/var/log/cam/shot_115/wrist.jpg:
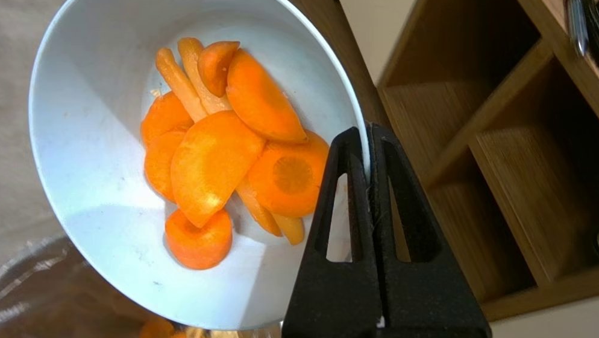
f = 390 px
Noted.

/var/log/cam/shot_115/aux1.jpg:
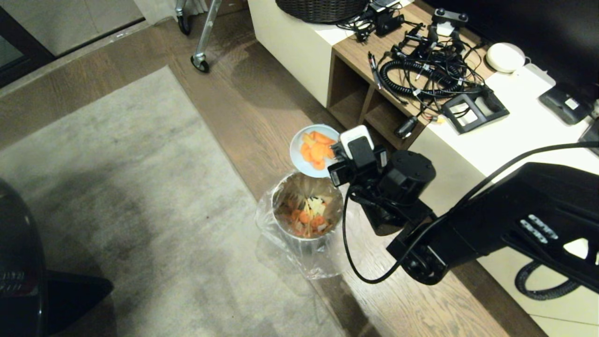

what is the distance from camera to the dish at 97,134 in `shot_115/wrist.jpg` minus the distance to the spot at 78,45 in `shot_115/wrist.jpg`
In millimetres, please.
26 mm
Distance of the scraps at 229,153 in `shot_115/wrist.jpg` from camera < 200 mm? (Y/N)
Y
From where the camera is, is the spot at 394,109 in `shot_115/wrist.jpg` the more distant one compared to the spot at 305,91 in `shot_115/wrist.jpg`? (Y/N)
Y
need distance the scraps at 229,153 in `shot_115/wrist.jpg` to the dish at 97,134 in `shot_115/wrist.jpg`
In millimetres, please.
57 mm
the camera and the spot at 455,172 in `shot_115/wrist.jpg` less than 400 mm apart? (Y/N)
N
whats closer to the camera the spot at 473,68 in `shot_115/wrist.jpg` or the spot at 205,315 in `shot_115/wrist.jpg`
the spot at 205,315 in `shot_115/wrist.jpg`
